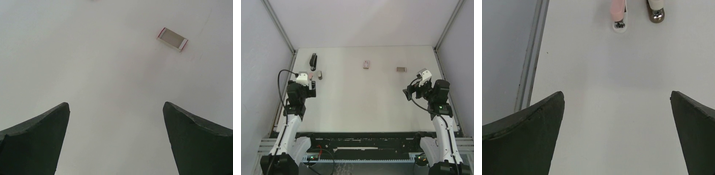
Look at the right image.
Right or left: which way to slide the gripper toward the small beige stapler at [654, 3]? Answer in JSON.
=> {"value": "right"}
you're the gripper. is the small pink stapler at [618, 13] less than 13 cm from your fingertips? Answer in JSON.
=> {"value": false}
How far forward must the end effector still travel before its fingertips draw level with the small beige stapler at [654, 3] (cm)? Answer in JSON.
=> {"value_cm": 18.7}
